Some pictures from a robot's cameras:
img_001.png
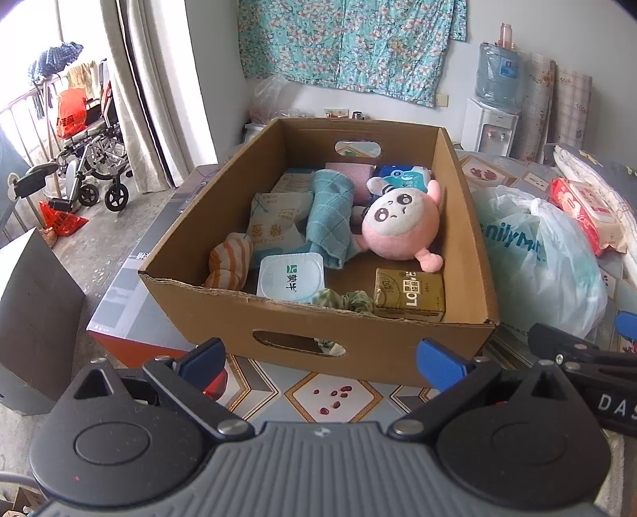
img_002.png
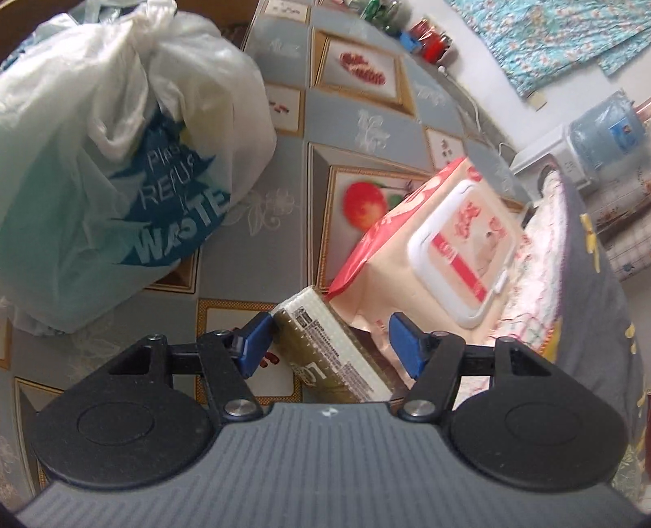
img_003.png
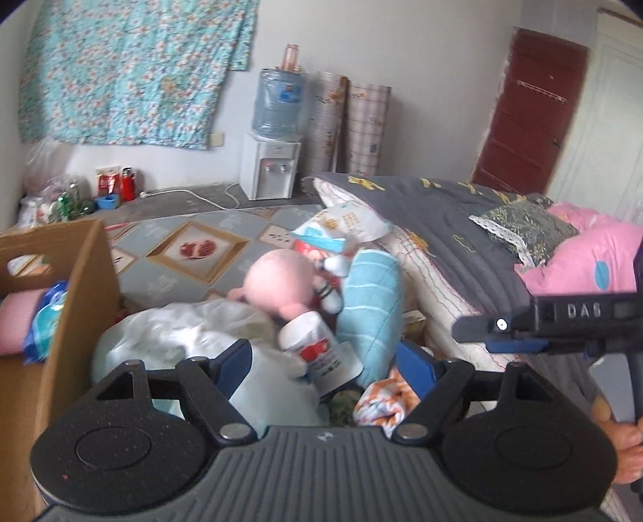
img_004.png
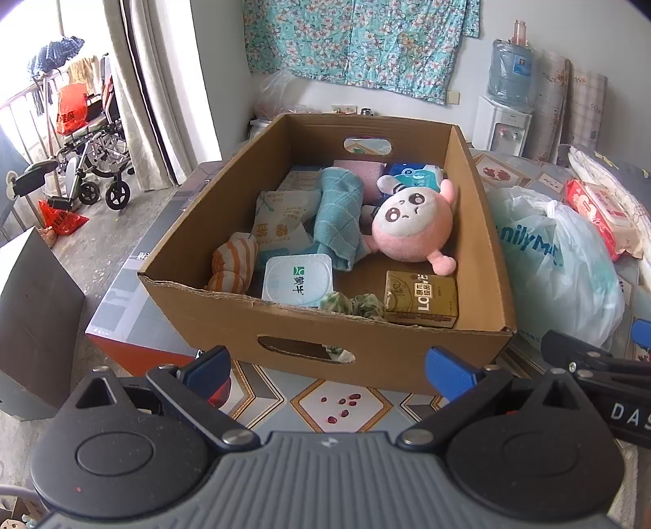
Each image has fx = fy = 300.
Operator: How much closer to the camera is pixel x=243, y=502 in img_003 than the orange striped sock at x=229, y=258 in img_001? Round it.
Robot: 27 cm.
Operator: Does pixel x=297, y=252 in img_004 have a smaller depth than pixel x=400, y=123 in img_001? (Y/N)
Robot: Y.
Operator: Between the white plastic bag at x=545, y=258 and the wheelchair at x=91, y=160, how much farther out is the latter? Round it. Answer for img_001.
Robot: Approx. 90 cm.
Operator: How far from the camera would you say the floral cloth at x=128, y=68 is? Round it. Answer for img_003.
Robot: Approx. 103 cm.
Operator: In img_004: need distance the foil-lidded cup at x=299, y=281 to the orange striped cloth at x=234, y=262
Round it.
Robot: Approx. 8 cm.
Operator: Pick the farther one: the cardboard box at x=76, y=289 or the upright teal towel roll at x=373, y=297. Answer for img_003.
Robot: The upright teal towel roll.
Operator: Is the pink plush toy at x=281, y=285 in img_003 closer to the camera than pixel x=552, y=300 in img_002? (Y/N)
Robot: N.
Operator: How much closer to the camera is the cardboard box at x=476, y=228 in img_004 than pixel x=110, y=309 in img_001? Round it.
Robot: 14 cm.
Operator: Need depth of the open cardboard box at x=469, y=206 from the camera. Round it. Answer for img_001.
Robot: Approx. 26 cm.
